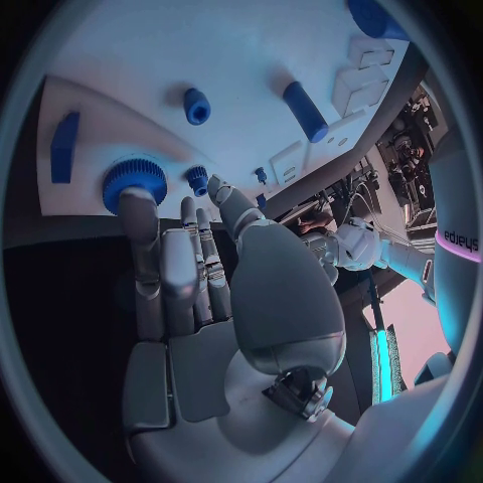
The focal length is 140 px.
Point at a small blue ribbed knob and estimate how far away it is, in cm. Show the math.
Pixel: (196, 180)
Edges: (189, 185), (208, 175)
Size in the image = √((208 - 189)² + (185 - 175)²) = 21 px
True size ≈ 2.1 cm
Distance = focal length × true size / size in the image = 140 × 2.1 / 21 = 14.0 cm
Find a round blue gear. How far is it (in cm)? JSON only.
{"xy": [134, 180], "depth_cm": 8.6}
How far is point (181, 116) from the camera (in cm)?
6.4
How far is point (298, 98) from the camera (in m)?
0.07
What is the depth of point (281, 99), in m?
0.08
